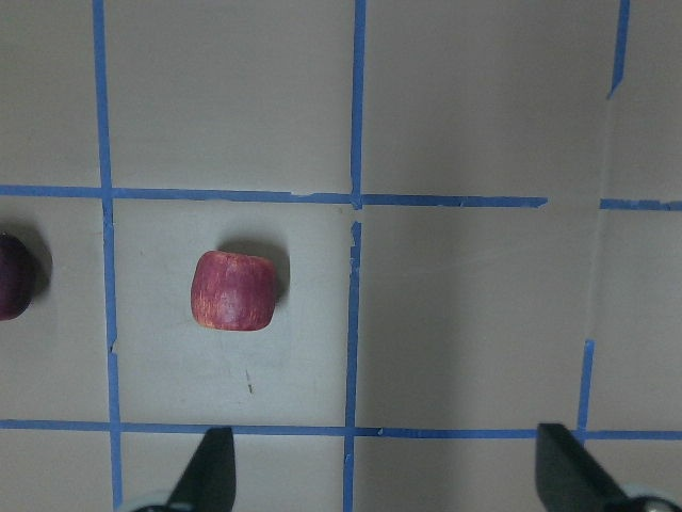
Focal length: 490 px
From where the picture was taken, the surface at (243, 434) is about 510 millimeters away.
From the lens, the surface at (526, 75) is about 460 millimeters away.
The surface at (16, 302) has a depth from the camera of 451 millimeters.
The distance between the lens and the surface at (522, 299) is 491 millimeters.
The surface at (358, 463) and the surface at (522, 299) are 238 millimeters apart.
